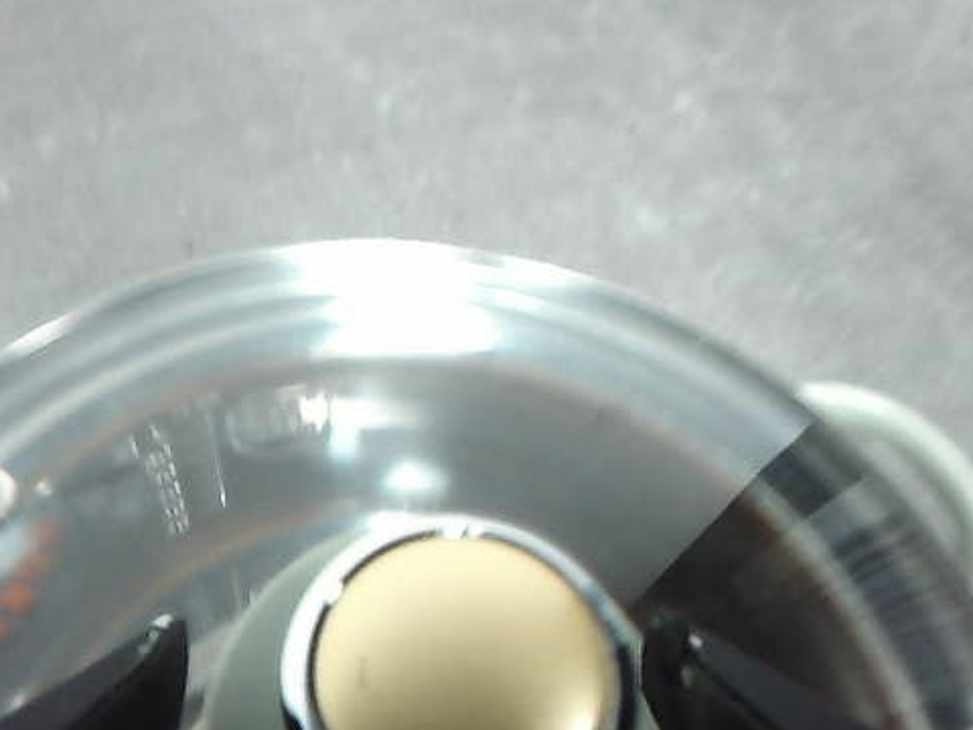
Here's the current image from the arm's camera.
Input: How far apart sideways are the gripper tips and the lid at column 248, row 408, and in what direction? Roughly is fine.
Output: left by 0.04 metres
Input: What's the approach distance from the fingertips to the lid at column 248, row 408? Roughly is fine.
Output: 0.09 metres
